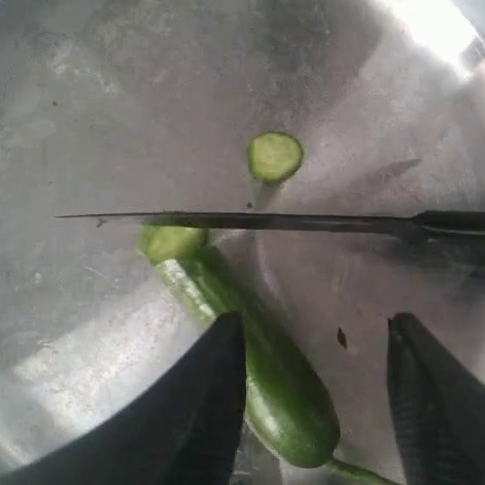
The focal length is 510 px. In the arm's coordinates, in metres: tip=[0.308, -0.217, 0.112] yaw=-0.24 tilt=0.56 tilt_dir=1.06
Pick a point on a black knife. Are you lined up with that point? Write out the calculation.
Black knife: pixel (263, 221)
Spot straight below the gripper: (282, 334)
Gap right in the picture ~ -0.007 m
Gap up in the picture ~ 0.045 m
Picture right, in the arm's axes = (cos(yaw), sin(yaw)) = (cos(-0.24), sin(-0.24)) = (0.971, -0.238)
Picture up, in the arm's axes = (-sin(yaw), cos(yaw)) = (0.238, 0.971)
Move = gap right * picture right + gap up * picture up = -0.007 * (0.971, -0.238) + 0.045 * (0.238, 0.971) = (0.004, 0.045) m
Target = tip + move = (0.308, -0.217) + (0.004, 0.045) = (0.312, -0.172) m
Length of the move = sqrt(0.004**2 + 0.045**2) = 0.045 m
Lined up (within 0.02 m)? 0.045 >= 0.02, so no
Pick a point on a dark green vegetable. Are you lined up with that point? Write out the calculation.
Dark green vegetable: pixel (277, 377)
Spot straight below the gripper: (282, 334)
Gap right in the picture ~ -0.003 m
Gap up in the picture ~ -0.013 m
Picture right, in the arm's axes = (cos(yaw), sin(yaw)) = (cos(-0.24), sin(-0.24)) = (0.971, -0.238)
Picture up, in the arm's axes = (-sin(yaw), cos(yaw)) = (0.238, 0.971)
Move = gap right * picture right + gap up * picture up = -0.003 * (0.971, -0.238) + (-0.013) * (0.238, 0.971) = (-0.006, -0.012) m
Target = tip + move = (0.308, -0.217) + (-0.006, -0.012) = (0.302, -0.229) m
Length of the move = sqrt((-0.006)**2 + (-0.012)**2) = 0.013 m
Lined up (within 0.02 m)? 0.013 < 0.02, so yes
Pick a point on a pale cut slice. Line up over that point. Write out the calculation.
Pale cut slice: pixel (275, 154)
Spot straight below the gripper: (282, 334)
Gap right in the picture ~ -0.003 m
Gap up in the picture ~ 0.072 m
Picture right, in the arm's axes = (cos(yaw), sin(yaw)) = (cos(-0.24), sin(-0.24)) = (0.971, -0.238)
Picture up, in the arm's axes = (-sin(yaw), cos(yaw)) = (0.238, 0.971)
Move = gap right * picture right + gap up * picture up = -0.003 * (0.971, -0.238) + 0.072 * (0.238, 0.971) = (0.014, 0.071) m
Target = tip + move = (0.308, -0.217) + (0.014, 0.071) = (0.322, -0.146) m
Length of the move = sqrt(0.014**2 + 0.071**2) = 0.072 m
Lined up to begin with (within 0.02 m)? 0.072 >= 0.02, so no
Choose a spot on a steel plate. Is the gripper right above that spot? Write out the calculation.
Steel plate: pixel (468, 104)
Spot straight below the gripper: (282, 334)
Gap right in the picture ~ 0.083 m
Gap up in the picture ~ 0.101 m
Picture right, in the arm's axes = (cos(yaw), sin(yaw)) = (cos(-0.24), sin(-0.24)) = (0.971, -0.238)
Picture up, in the arm's axes = (-sin(yaw), cos(yaw)) = (0.238, 0.971)
Move = gap right * picture right + gap up * picture up = 0.083 * (0.971, -0.238) + 0.101 * (0.238, 0.971) = (0.105, 0.078) m
Target = tip + move = (0.308, -0.217) + (0.105, 0.078) = (0.413, -0.139) m
Length of the move = sqrt(0.105**2 + 0.078**2) = 0.131 m
Lined up (within 0.02 m)? 0.131 >= 0.02, so no
